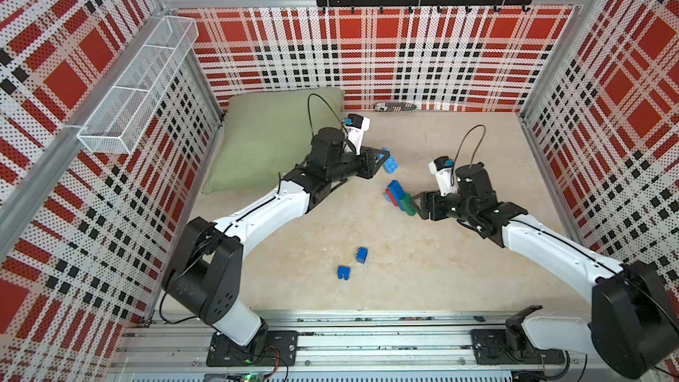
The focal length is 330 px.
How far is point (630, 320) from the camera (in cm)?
41.5
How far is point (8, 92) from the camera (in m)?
0.529
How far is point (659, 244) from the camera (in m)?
0.729
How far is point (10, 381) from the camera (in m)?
0.524
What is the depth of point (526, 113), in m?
1.242
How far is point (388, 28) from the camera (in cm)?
101.9
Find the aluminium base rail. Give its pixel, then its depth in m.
(338, 358), 0.741 m
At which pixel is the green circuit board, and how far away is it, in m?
(235, 380), 0.731 m
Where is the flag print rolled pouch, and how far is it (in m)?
(383, 106), 1.232 m
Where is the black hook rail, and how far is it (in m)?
(323, 1), 0.895 m
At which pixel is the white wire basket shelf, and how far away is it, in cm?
(118, 119), 70.6 cm
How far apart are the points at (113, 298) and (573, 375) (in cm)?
103.6
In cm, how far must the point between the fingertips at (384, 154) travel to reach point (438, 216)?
19.9
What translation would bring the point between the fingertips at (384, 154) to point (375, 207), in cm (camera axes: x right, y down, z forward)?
-1.6, 16.6, 16.2
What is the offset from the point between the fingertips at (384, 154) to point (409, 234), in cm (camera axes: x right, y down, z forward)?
8.1, 23.2, 10.4
